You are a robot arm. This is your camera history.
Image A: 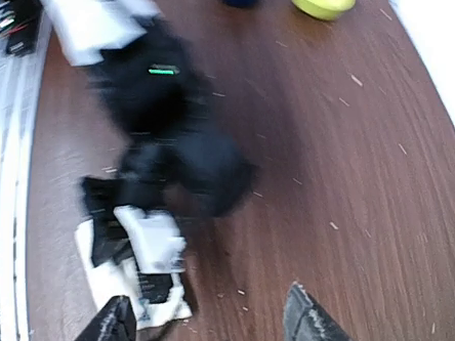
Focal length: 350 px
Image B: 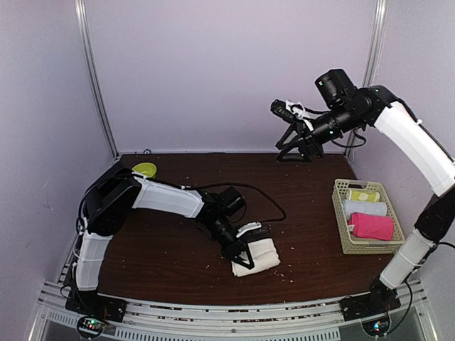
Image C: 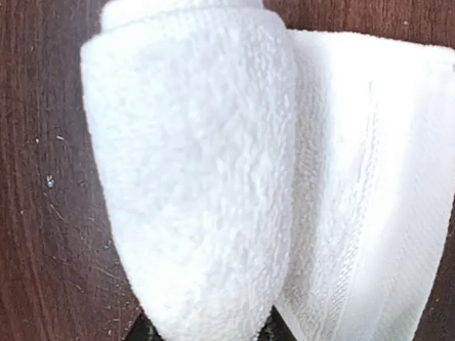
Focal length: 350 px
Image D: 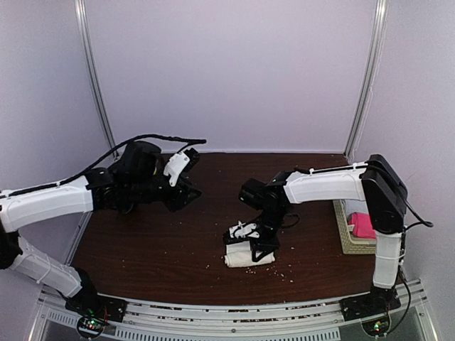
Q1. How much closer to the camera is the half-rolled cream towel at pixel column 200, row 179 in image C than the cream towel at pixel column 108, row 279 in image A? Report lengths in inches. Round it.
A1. 13 inches

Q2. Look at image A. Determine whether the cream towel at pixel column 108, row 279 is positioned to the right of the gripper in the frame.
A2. no

